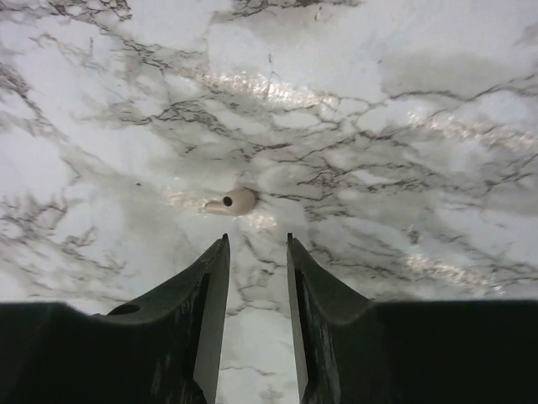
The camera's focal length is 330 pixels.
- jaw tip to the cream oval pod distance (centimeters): 4
